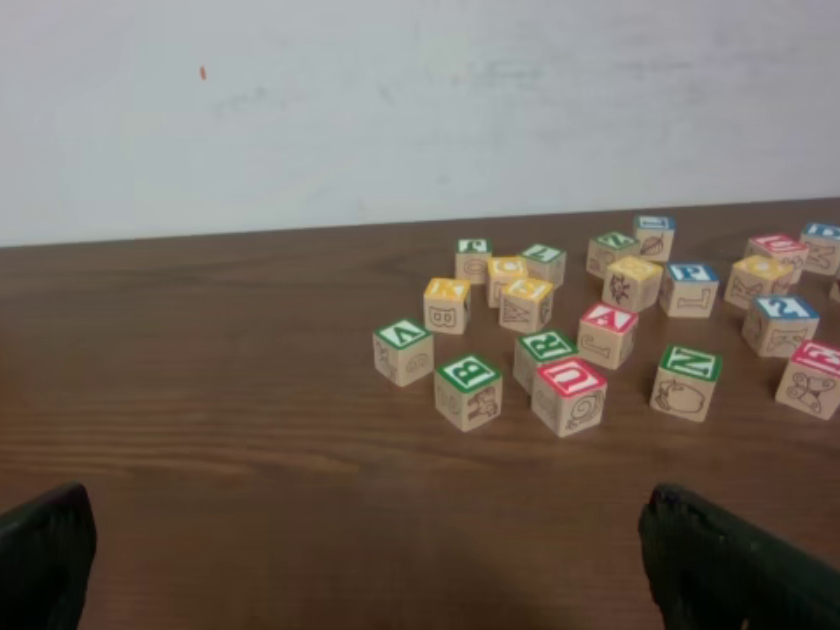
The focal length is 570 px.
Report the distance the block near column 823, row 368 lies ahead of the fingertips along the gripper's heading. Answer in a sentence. The approach-axis offset between the TCP and the block near column 823, row 368 is 198 mm.
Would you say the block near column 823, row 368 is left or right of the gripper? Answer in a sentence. The block near column 823, row 368 is positioned to the gripper's right.
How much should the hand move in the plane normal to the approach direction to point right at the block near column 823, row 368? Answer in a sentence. The in-plane displacement from the gripper axis to the block near column 823, row 368 amounts to 256 mm to the right and 92 mm down.
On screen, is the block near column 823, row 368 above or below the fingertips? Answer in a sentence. In the image, the block near column 823, row 368 is above the fingertips.
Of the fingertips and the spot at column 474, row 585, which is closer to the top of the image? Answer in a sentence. The fingertips are nearer the top of the image than the spot at column 474, row 585.
